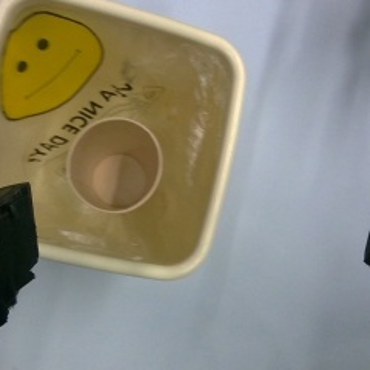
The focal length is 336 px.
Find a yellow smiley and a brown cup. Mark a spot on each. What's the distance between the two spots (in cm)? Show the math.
Yellow smiley: pixel (48, 62), depth ~ 23.5 cm
Brown cup: pixel (114, 165), depth ~ 32.8 cm
Difference in the image plane ~ 7.5 cm
Depth difference = 32.8 - 23.5 = 9.3 cm
Distance = sqrt(difference in the image plane**2 + depth difference**2) = sqrt(7.5**2 + 9.3**2) = 11.9 cm
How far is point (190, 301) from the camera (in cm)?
34.4
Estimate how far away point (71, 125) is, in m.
0.280
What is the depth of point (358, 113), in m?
0.375
